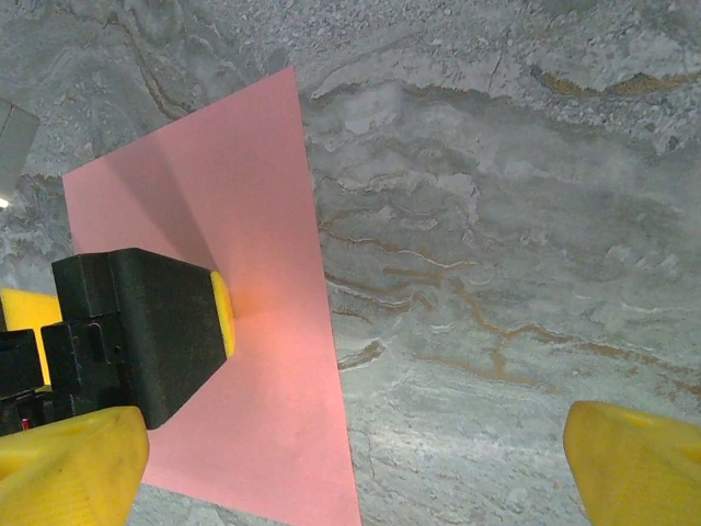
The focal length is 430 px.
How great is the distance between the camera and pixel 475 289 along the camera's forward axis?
0.140m

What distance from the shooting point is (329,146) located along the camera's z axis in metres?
0.165

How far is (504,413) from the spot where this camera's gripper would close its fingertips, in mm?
68

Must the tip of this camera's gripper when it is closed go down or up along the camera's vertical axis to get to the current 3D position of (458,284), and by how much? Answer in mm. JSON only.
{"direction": "up", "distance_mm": 28}

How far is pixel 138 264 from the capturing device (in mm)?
137

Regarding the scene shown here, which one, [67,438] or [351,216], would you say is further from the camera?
[351,216]

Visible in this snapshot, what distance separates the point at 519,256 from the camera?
0.132 meters

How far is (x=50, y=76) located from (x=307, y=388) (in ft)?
0.858

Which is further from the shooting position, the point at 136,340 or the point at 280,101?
the point at 280,101

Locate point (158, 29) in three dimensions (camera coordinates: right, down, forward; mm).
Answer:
(-97, -118, 212)

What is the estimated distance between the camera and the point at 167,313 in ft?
0.471

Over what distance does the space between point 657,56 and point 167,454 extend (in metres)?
0.279

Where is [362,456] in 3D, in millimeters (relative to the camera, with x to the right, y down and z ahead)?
(4, 77, 170)

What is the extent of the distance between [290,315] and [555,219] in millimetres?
109

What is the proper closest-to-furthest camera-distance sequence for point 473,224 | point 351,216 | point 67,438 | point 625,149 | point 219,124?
point 67,438 < point 625,149 < point 473,224 < point 351,216 < point 219,124

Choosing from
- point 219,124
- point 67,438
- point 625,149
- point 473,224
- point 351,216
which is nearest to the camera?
point 67,438

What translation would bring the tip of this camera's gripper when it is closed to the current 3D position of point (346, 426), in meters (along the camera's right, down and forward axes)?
(-0.003, 0.031, 0.079)

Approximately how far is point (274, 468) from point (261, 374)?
44mm

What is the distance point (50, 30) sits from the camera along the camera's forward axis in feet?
0.875

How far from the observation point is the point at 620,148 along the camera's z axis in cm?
11.5

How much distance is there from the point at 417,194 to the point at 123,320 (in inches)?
4.12

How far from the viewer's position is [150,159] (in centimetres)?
22.5

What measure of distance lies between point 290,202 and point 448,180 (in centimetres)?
6.8

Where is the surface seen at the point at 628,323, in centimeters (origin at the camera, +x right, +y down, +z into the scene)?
(7.7, 1.7, 11.8)

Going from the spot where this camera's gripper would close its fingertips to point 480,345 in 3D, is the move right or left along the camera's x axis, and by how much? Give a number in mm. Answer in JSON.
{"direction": "right", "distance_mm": 41}

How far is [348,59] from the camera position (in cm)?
15.7

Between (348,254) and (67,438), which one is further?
(348,254)
